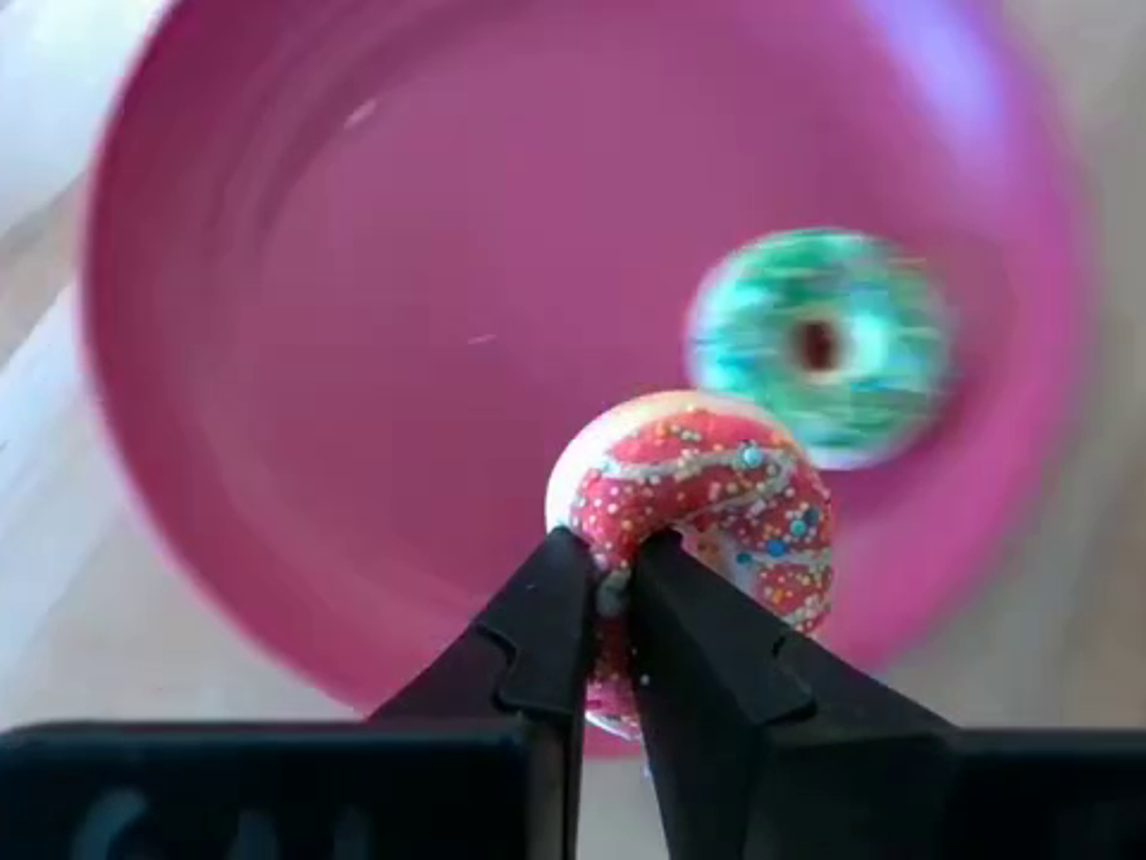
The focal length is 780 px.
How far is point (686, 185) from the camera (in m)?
0.18
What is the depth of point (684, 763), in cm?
7.6
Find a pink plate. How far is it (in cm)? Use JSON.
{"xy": [435, 187], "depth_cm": 17.9}
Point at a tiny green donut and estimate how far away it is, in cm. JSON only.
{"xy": [817, 326], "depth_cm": 15.8}
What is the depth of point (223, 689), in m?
0.17
